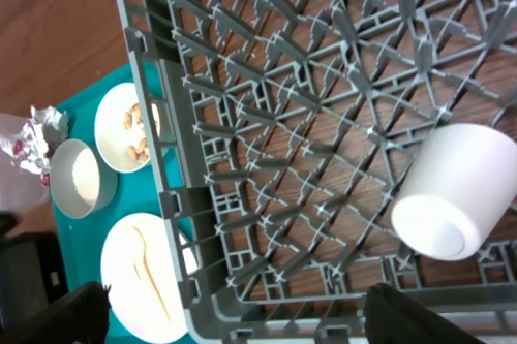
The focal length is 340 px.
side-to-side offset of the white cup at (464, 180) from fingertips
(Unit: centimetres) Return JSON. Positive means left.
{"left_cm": -15.1}

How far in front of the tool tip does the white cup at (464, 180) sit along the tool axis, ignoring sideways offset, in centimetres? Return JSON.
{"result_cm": 12.9}

